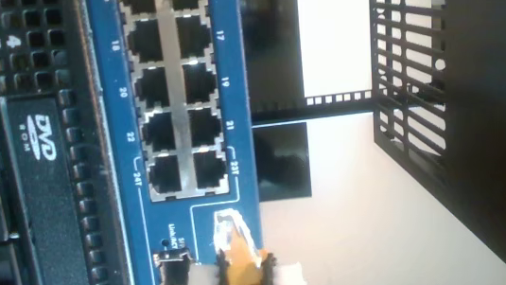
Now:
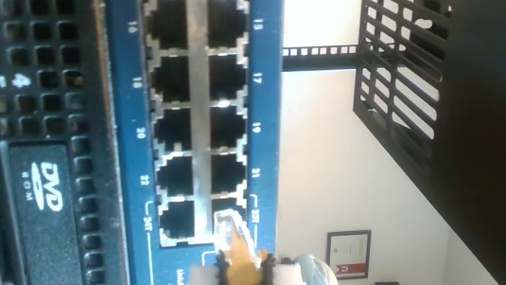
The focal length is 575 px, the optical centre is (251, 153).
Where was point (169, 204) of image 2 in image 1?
[155, 159]
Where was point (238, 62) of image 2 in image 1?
[202, 22]
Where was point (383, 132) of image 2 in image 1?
[403, 155]
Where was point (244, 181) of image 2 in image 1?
[221, 134]
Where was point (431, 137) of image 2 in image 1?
[444, 147]
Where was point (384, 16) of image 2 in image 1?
[393, 45]
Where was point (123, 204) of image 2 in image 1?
[113, 158]
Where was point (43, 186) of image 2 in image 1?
[39, 136]
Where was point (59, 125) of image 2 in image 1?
[48, 80]
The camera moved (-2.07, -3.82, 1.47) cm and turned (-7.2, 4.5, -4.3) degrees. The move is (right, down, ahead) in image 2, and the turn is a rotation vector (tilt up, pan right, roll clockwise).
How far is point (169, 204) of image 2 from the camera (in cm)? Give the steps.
Match in image 1: (155, 159)
Lens distortion: small
Corrected for the turn = (155, 159) rotated by (7.2, -4.5, 4.3) degrees = (110, 77)
Shift in y = 77 - 204 = -127 px
Pixels from centre = 77 - 153 = -76 px
Depth = (focal length * move down - pixels from centre * move ahead) / shift = (575 * (-3.82) - (-76) * 1.47) / (-127) = (-2196.5 - (-111.72)) / (-127) = -2084.78 / (-127) = 16.4 cm
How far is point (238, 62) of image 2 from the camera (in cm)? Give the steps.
Match in image 1: (202, 22)
Lens distortion: small
Corrected for the turn = (202, 22) rotated by (7.2, -4.5, 4.3) degrees = (167, -64)
Shift in y = -64 - 62 = -126 px
Pixels from centre = -64 - 153 = -217 px
Depth = (focal length * move down - pixels from centre * move ahead) / shift = (575 * (-3.82) - (-217) * 1.47) / (-126) = (-2196.5 - (-318.99)) / (-126) = -1877.51 / (-126) = 14.9 cm
